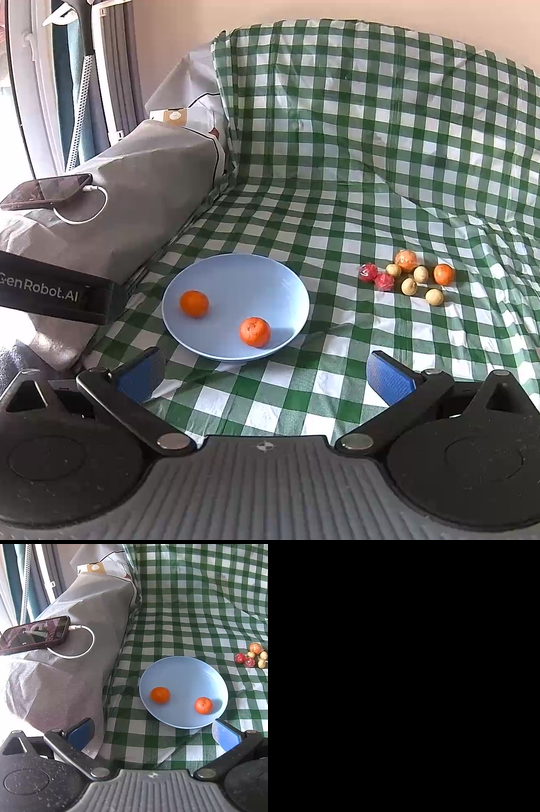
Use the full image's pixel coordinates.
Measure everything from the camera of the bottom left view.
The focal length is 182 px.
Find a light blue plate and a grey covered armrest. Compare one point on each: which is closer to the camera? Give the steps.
Light blue plate: pixel (184, 672), depth ≈ 43.0 cm
Grey covered armrest: pixel (75, 665), depth ≈ 27.2 cm
Compare the depths: 27.2 < 43.0
Closer: grey covered armrest
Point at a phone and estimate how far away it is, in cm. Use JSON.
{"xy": [33, 635], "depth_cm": 26.0}
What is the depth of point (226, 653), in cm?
49.9
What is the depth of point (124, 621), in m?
0.49
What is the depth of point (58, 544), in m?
0.67
